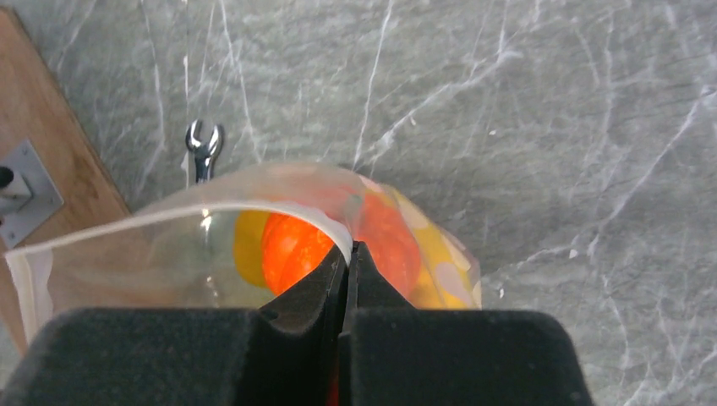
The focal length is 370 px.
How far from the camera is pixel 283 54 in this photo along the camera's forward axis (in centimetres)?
39.6

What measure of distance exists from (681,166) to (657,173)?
0.79 inches

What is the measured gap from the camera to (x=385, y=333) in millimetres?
32

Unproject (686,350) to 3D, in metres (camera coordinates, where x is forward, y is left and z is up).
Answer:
(0.317, -0.281, -0.130)

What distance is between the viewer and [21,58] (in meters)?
0.45

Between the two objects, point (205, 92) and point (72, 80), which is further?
point (72, 80)

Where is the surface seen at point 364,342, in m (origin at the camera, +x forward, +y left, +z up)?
(0.031, 0.000, -0.012)

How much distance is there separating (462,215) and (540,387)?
1.106 feet

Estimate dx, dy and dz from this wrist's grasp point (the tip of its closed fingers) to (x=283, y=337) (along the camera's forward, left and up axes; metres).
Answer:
(-0.106, 0.004, 0.003)

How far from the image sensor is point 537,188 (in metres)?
0.34

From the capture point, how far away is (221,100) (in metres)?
0.41

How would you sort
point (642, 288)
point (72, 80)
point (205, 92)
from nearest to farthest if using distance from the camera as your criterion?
point (642, 288) < point (205, 92) < point (72, 80)

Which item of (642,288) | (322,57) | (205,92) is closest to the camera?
(642,288)

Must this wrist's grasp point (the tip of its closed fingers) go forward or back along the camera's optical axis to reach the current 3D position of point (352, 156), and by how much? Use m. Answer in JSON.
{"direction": "forward", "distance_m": 0.230}

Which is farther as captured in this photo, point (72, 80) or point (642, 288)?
point (72, 80)

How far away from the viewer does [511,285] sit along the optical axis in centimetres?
34.6

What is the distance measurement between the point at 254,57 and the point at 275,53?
25 mm

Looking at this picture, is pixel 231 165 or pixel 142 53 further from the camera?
pixel 142 53

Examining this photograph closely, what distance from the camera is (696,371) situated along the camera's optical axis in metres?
0.32

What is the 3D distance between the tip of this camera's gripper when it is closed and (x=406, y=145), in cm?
23.6

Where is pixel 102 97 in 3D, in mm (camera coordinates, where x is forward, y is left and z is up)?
(442, 319, 126)

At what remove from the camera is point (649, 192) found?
32.4 cm

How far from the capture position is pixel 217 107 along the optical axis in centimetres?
41.0

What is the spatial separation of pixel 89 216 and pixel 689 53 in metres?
0.64

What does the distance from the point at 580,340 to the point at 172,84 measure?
50.5cm

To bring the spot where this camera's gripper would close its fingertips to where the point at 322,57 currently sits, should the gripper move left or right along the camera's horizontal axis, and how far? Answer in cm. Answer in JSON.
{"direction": "left", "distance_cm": 3.9}

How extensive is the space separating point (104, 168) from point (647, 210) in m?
0.58
